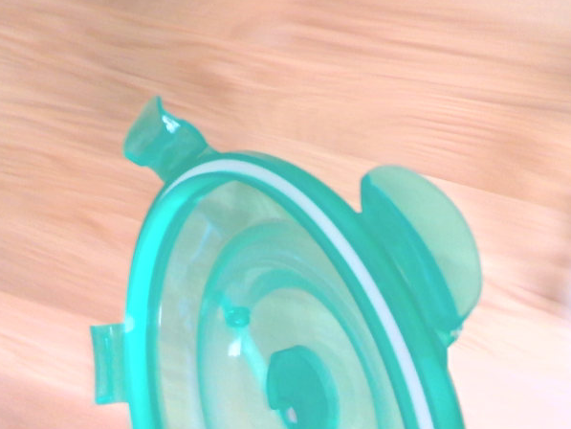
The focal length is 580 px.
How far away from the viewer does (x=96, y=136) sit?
0.380 metres

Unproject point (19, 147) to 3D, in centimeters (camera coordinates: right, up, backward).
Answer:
(-17.8, 4.5, -38.9)

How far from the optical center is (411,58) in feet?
1.137

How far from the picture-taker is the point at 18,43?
38.3 cm

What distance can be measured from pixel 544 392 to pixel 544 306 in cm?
5.3

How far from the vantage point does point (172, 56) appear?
1.204ft

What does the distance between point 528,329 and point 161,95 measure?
268 mm

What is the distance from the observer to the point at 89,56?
1.233 feet

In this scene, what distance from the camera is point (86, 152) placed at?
1.254 ft

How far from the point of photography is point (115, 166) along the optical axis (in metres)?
0.380

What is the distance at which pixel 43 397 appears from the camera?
1.309ft

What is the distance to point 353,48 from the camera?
352 mm

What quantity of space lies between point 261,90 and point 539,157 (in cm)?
17.0

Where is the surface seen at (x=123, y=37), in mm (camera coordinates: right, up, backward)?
(-103, 113, -371)

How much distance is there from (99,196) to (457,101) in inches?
9.20

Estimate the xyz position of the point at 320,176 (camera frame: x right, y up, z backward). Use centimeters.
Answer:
(2.2, 2.4, -36.1)

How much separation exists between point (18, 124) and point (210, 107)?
5.22 inches
